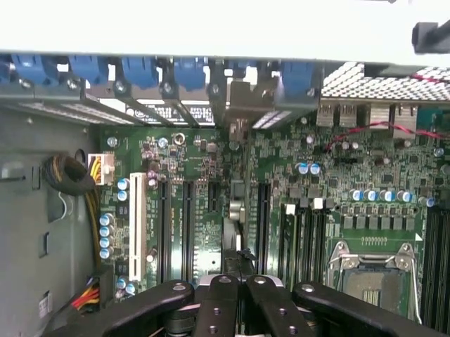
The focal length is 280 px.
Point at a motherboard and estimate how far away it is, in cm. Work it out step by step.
Pixel: (332, 208)
Opposite edges: (101, 198), (426, 221)
Apparent span = √((426 − 101)² + (221 − 198)²) = 326 px
Actual span ≈ 27.3 cm
Depth = focal length × actual span / apparent span = 280 × 27.3 / 326 = 23.4 cm
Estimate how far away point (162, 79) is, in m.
0.11
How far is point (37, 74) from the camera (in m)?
0.11
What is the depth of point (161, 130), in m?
0.23
